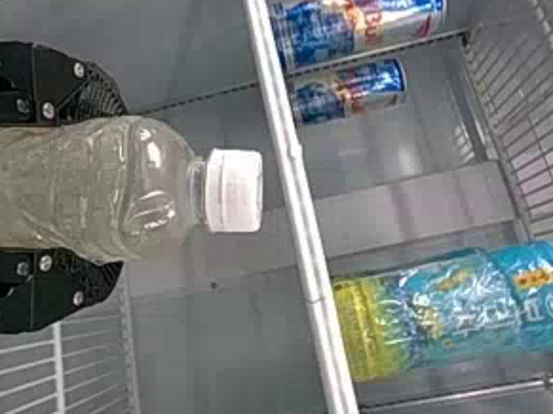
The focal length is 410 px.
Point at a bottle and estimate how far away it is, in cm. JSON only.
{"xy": [80, 187], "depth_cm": 13.0}
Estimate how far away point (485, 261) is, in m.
0.27
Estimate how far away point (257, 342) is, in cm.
57.0
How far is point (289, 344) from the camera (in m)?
0.56
